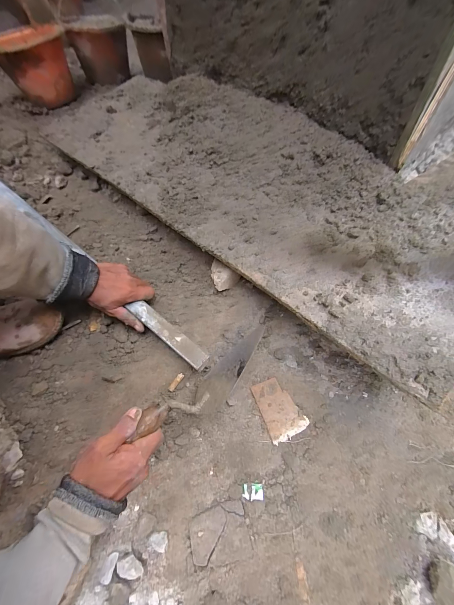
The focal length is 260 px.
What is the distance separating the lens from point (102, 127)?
26.90 inches

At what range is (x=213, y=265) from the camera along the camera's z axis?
1.600 feet

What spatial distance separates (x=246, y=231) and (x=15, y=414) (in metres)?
0.475

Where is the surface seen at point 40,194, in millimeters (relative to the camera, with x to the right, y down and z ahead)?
(-487, -283, 677)

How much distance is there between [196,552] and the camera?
0.336 meters

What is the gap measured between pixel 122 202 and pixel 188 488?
2.020 feet

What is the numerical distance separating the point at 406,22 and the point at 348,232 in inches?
11.39

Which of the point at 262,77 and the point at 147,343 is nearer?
the point at 147,343

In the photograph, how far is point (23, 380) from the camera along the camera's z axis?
43.9cm

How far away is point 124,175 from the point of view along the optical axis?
57.8cm

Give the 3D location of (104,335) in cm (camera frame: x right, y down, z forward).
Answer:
(-22.4, 6.0, 47.5)

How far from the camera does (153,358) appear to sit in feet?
1.460

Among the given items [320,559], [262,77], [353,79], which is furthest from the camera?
[262,77]

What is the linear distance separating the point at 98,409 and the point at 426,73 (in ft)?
2.346

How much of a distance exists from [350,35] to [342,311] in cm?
43.8

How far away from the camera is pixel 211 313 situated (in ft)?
1.559

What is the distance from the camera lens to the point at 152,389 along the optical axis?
1.392 ft

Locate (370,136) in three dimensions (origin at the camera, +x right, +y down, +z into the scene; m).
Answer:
(0.271, -0.313, 0.489)

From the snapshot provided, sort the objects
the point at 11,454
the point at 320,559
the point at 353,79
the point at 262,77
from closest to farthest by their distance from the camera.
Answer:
1. the point at 320,559
2. the point at 11,454
3. the point at 353,79
4. the point at 262,77

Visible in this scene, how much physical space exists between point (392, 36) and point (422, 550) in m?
0.729

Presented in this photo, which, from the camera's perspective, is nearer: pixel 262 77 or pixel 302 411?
pixel 302 411

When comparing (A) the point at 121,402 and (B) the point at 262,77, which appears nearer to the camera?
(A) the point at 121,402

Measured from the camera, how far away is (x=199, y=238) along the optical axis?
473 mm
